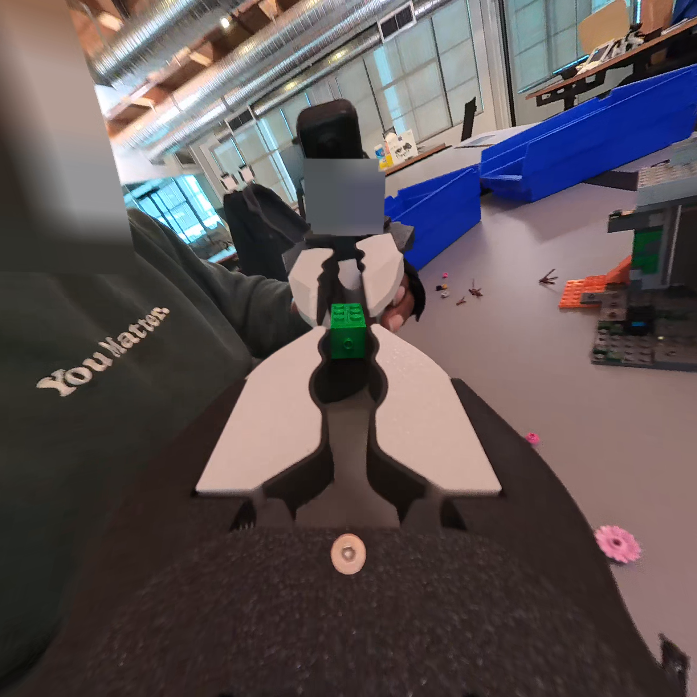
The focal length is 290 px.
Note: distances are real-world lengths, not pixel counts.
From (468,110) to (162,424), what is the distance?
3855 millimetres

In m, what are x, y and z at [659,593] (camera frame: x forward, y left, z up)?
(0.120, -0.127, -0.101)

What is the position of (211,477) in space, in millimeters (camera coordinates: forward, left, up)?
(66, 31, -29)

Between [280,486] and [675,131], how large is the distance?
2.731 feet

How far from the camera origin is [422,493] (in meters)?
0.065

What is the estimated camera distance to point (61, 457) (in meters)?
0.177

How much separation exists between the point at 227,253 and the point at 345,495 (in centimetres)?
447.0

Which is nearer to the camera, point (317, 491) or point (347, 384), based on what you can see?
point (317, 491)

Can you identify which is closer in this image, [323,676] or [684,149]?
[323,676]

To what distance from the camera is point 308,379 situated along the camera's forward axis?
0.094m

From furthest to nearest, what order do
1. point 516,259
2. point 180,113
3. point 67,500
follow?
point 180,113 → point 516,259 → point 67,500

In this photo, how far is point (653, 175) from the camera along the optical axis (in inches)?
8.46

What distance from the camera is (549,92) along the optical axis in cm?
262.2

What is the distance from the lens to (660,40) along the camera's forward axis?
2083 mm

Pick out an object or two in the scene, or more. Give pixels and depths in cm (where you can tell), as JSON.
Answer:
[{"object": "partly built model", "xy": [648, 301]}, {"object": "green brick", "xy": [347, 334], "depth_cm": 13.4}, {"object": "pink toothed disc", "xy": [618, 543], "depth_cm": 13.5}]

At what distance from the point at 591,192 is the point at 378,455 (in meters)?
0.648

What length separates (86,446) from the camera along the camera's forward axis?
0.189 meters

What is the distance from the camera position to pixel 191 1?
2.567m
